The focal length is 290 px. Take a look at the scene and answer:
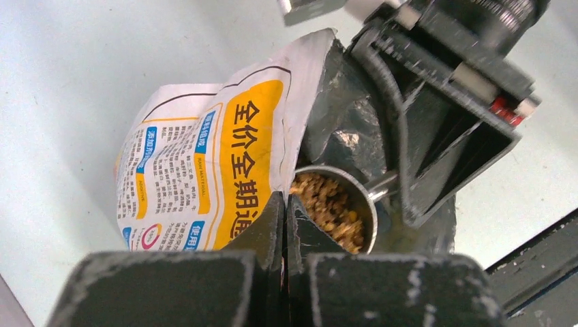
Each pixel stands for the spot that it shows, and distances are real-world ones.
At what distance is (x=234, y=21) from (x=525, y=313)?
56.3 cm

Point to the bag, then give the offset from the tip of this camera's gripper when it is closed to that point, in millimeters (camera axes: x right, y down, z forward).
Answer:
[204,163], offset (-55, -18, 45)

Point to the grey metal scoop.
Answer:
(364, 204)

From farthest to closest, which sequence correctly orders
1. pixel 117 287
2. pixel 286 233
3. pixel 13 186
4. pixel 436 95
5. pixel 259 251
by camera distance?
1. pixel 13 186
2. pixel 436 95
3. pixel 286 233
4. pixel 259 251
5. pixel 117 287

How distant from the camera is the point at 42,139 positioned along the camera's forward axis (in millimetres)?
394

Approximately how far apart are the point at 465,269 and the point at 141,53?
45.9 cm

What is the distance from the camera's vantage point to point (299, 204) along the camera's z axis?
4.81 inches

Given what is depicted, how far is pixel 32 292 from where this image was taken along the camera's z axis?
39.1 centimetres

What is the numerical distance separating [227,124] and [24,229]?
39.4 cm

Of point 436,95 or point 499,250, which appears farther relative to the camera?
point 499,250

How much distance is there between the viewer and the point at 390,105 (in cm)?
16.1

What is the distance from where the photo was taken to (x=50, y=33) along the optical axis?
39.7 centimetres

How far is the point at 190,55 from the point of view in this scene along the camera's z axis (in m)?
0.399

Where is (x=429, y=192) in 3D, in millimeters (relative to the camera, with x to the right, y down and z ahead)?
(86, 18, 182)

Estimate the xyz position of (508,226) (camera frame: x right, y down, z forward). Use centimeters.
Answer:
(29.9, 8.6, 40.0)

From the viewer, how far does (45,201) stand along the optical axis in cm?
39.3

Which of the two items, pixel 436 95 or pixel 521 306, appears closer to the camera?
pixel 436 95

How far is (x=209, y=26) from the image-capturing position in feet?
1.312

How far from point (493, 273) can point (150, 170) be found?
44.6cm
